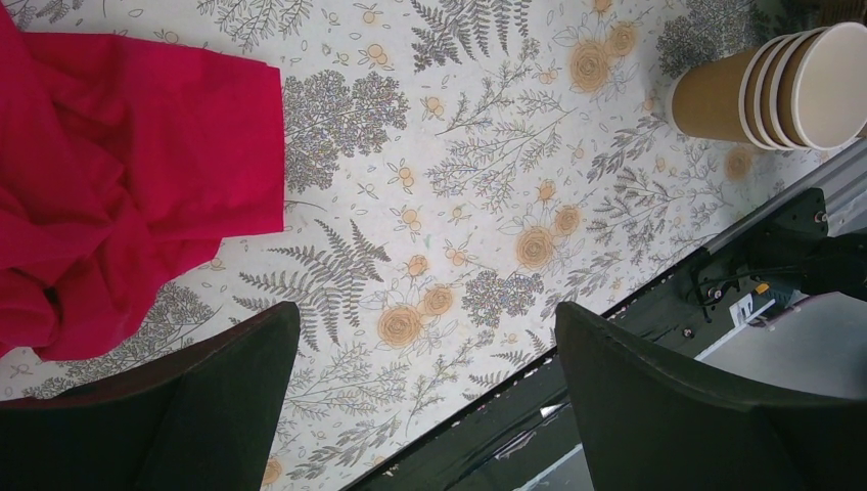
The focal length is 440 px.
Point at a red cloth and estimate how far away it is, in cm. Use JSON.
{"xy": [142, 122], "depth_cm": 28.1}
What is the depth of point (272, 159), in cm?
32.3
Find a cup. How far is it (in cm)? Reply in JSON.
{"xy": [823, 77], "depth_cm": 31.5}
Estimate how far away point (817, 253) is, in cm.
43.3
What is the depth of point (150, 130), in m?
0.28
